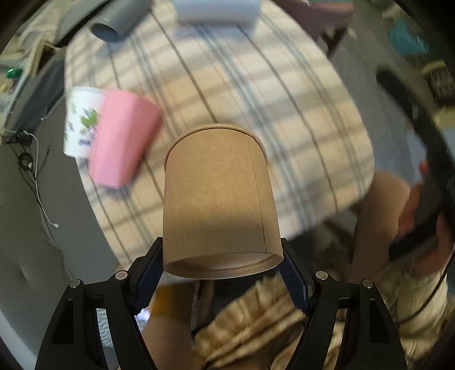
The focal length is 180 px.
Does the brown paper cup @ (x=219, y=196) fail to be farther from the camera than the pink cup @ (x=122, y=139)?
yes
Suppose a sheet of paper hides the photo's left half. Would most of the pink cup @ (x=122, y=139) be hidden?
yes
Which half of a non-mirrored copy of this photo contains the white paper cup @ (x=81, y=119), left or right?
left
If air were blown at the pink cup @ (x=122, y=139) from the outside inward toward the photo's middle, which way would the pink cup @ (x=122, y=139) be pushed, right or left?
right
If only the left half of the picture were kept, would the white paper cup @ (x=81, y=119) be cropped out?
no
